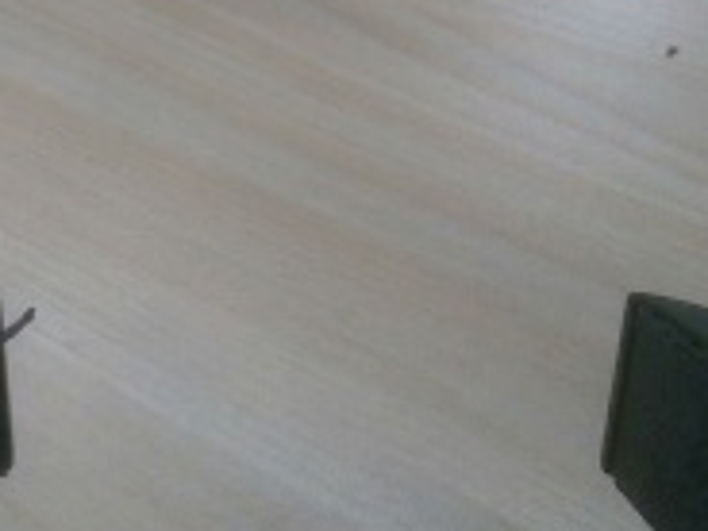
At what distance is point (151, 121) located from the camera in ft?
0.577

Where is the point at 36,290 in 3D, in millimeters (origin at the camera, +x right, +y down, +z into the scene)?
(-60, 5, 151)

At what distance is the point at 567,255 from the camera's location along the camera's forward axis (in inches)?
6.30

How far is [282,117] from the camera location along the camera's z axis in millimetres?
177

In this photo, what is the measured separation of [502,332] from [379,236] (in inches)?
1.14

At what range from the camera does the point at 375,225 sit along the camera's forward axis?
16.2cm

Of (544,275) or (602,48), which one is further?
(602,48)

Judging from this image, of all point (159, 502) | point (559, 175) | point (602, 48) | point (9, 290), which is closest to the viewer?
point (159, 502)

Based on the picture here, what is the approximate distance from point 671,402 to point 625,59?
0.117m

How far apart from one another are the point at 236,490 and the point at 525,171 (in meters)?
0.085

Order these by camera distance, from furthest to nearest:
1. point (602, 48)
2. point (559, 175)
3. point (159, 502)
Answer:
point (602, 48), point (559, 175), point (159, 502)

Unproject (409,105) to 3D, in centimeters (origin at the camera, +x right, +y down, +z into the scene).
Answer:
(1.1, -3.4, 18.0)

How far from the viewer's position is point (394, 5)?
0.651 ft

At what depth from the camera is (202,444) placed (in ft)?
0.445

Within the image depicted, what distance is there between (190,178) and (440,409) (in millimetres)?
68

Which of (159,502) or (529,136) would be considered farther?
(529,136)

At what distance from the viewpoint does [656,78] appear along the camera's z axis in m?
0.187

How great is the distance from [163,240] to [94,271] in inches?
0.57

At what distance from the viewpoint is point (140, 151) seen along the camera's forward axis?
171 millimetres

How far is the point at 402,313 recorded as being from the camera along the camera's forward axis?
0.151m

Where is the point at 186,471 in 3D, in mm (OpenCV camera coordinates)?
(-27, 33, 133)
